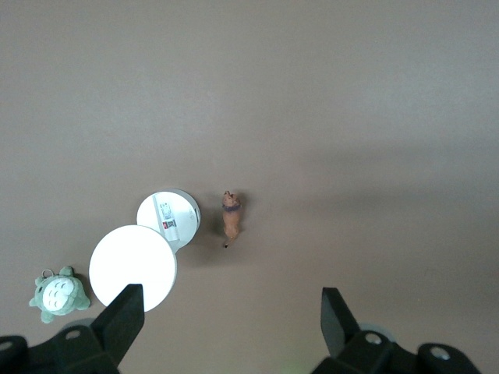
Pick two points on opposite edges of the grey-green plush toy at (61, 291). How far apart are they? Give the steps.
Real span ~ 11.3 cm
Endpoints: (28, 303), (81, 284)
Apparent span = sqrt((81 - 28)**2 + (303 - 284)**2) = 56 px
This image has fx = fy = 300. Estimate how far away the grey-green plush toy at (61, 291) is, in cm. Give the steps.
Distance = focal length * real span / apparent span = 300 * 11.3 / 56 = 60.5 cm
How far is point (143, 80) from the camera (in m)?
0.566
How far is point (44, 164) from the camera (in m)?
0.598
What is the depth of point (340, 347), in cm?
11.6
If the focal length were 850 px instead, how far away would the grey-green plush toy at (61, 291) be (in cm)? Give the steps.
Distance = focal length * real span / apparent span = 850 * 11.3 / 56 = 171.5 cm
